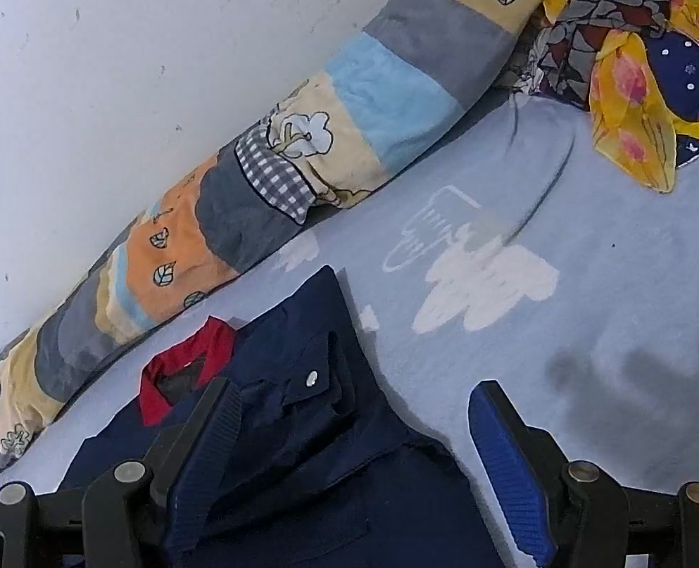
Prompt: How far is pixel (543, 465) from where the picture was taken? Tell me briefly.
Response: Looks like 3.0 inches.

Prompt: Which has the larger distance to the camera, pixel (2, 227) or pixel (585, 314)? Answer in a sentence.
Response: Pixel (2, 227) is deeper.

Prompt: Estimate how far from the lens pixel (348, 64) is. Tell me briefly.
Response: Depth: 24.3 inches.

Prompt: Could you estimate how far pixel (597, 129) is from the camera? Tell me briefly.
Response: Maybe 14.9 inches.

Prompt: Estimate the camera's range to pixel (326, 381). Tell me briefly.
Response: About 14.1 inches from the camera.

